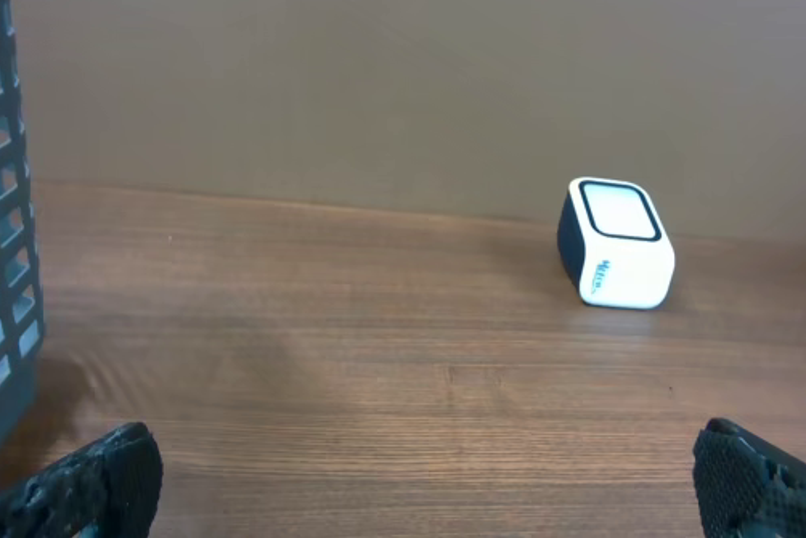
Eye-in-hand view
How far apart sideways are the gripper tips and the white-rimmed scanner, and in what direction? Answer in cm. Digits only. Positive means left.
-17.0
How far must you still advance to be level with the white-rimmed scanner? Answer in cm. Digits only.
37.8
